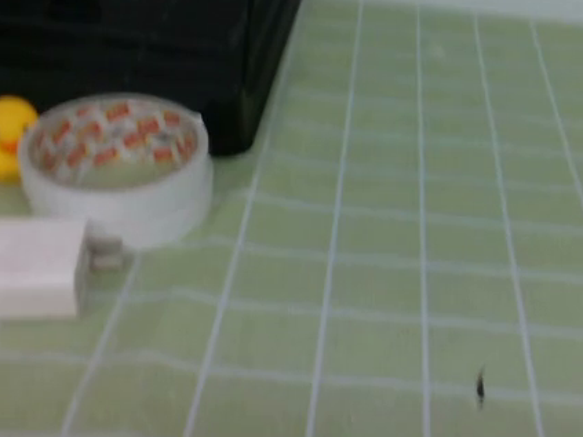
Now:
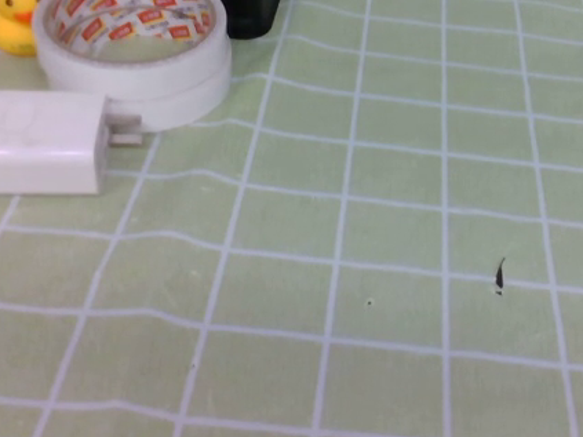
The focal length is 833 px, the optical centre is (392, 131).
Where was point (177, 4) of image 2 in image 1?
[160, 128]
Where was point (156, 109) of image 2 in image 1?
[137, 230]
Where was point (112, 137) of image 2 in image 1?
[93, 260]
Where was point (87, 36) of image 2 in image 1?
[71, 162]
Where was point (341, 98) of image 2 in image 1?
[321, 213]
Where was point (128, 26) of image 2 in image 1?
[112, 151]
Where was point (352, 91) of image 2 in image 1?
[332, 206]
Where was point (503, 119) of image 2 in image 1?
[480, 229]
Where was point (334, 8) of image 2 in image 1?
[314, 127]
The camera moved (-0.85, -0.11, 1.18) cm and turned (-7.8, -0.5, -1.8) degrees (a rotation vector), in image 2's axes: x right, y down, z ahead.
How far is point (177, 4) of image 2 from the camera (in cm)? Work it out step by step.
In image 1: (160, 128)
Lens distortion: small
With the camera's turn undone = (160, 128) rotated by (7.8, 0.5, 1.8) degrees = (167, 7)
Disparity in x = 167 - 177 = -10 px
Pixels from centre = 167 - 392 = -225 px
Depth = (focal length * move right - pixels from centre * move ahead) / disparity = (833 * (-0.85) - (-225) * 1.18) / (-10) = (-708.05 - (-265.5)) / (-10) = -442.55 / (-10) = 44.3 cm
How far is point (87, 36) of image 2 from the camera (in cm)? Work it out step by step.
In image 1: (71, 162)
Lens distortion: small
With the camera's turn undone = (71, 162) rotated by (7.8, 0.5, 1.8) degrees = (79, 38)
Disparity in x = 79 - 87 = -8 px, too small to triangulate
Depth: about 44.8 cm
